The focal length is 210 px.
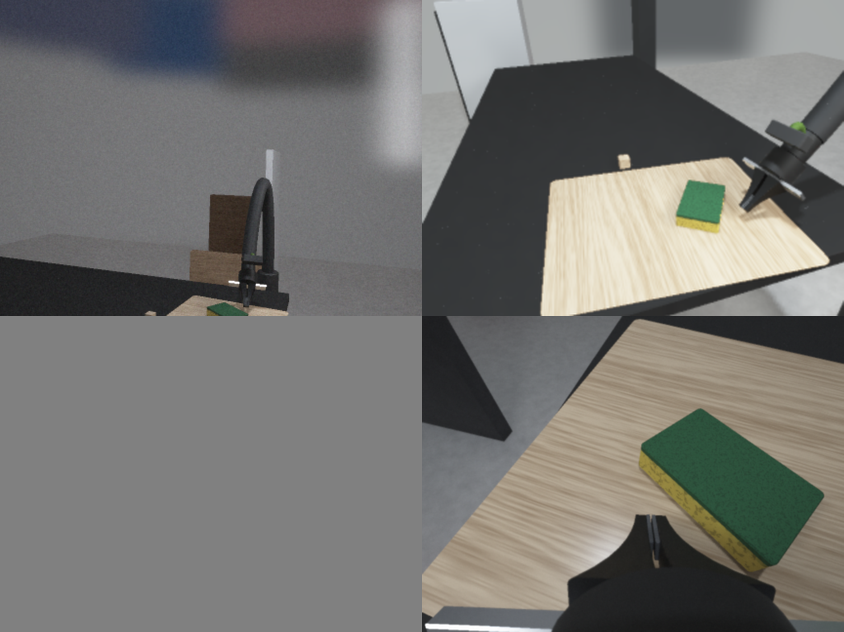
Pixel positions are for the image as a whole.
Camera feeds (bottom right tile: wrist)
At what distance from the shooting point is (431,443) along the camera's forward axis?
1.201 meters

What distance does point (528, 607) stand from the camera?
11.6 cm

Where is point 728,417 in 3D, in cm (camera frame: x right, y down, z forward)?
(9.9, -5.9, 21.7)

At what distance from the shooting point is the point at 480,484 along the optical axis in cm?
107.8

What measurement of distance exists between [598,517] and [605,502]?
12 millimetres

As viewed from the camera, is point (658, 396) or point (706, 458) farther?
point (658, 396)

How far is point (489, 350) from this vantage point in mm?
1776

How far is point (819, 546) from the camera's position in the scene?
0.482 feet

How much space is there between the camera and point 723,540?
136mm

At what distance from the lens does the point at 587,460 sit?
6.88 inches

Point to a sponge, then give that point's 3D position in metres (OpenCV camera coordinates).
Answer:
[730, 488], at (0.064, 0.010, 0.137)

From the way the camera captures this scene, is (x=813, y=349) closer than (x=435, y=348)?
Yes

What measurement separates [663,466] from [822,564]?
0.125 metres

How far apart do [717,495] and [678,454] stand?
39 mm

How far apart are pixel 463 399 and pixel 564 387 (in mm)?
696

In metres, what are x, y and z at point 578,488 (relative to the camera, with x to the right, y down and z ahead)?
(-0.041, 0.011, 0.160)

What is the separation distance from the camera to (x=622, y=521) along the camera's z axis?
0.484 feet

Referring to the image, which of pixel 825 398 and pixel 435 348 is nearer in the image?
pixel 825 398
